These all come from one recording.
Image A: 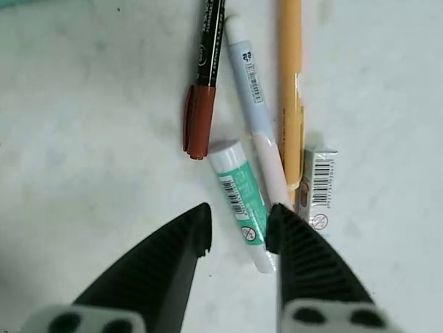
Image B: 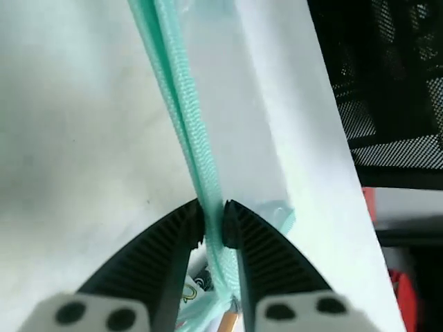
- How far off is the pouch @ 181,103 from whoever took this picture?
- ~0.118 m
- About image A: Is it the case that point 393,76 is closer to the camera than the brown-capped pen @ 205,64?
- no
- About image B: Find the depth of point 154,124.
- ~0.189 m
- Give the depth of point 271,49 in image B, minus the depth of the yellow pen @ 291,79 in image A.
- 0.116 m
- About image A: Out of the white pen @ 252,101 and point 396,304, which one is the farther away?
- point 396,304
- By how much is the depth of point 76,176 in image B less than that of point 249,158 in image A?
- 0.047 m
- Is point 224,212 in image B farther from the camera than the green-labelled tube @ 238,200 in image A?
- no
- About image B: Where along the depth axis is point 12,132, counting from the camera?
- ~0.134 m
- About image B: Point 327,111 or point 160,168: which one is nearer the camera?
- point 160,168
